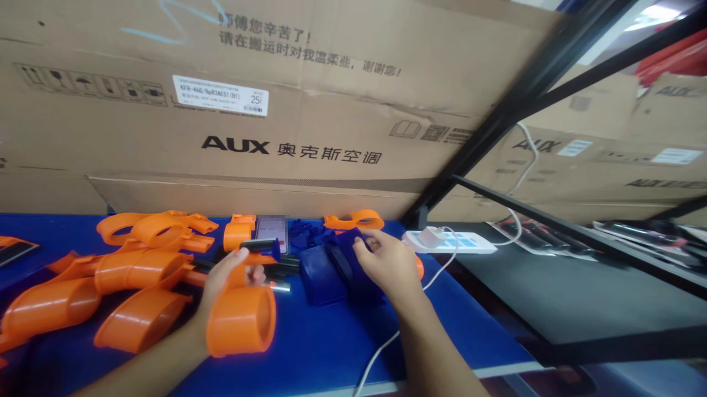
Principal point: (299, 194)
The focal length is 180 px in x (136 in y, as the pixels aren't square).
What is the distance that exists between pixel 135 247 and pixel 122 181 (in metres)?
0.203

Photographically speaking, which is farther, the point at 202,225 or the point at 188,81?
the point at 202,225

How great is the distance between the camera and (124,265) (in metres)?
0.283

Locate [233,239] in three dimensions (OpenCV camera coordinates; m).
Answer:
(-0.132, 0.118, 0.352)

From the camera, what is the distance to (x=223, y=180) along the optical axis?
0.425 metres

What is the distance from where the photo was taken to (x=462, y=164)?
0.425 meters

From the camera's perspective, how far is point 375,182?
0.461m

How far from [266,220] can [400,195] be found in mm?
393

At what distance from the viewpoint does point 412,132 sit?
37.4 cm

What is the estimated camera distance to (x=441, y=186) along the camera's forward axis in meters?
0.470

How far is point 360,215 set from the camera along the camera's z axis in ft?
1.622

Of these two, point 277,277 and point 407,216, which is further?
point 407,216

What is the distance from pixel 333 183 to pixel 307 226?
170 mm

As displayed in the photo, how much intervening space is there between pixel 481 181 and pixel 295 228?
21.39 inches

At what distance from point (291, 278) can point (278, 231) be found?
0.174 metres

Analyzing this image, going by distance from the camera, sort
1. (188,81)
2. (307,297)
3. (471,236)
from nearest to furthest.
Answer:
(188,81), (307,297), (471,236)

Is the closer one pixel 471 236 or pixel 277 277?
pixel 277 277

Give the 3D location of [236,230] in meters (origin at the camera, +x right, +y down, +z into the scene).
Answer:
(-0.131, 0.100, 0.367)

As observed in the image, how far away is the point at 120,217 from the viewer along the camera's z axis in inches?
14.61

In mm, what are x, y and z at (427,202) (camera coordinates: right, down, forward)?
(368, 28, 510)

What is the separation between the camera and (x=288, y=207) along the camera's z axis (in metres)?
0.527

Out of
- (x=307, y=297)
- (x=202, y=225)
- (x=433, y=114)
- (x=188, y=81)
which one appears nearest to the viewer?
(x=188, y=81)

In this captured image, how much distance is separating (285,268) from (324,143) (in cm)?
34.9
